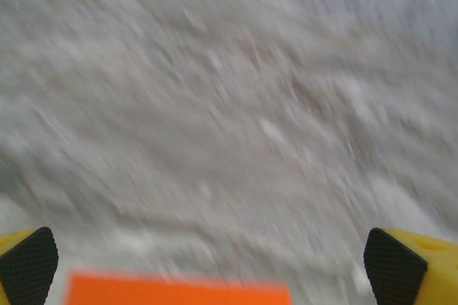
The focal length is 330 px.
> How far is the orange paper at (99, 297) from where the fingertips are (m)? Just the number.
0.203
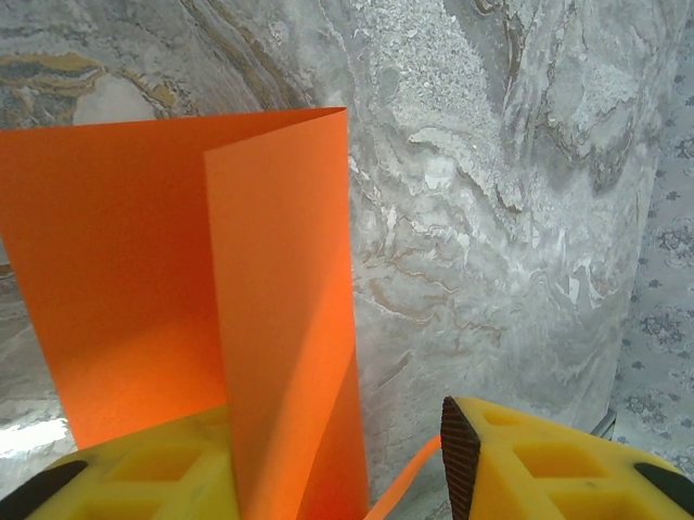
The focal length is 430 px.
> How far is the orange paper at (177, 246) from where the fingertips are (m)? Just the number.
0.062
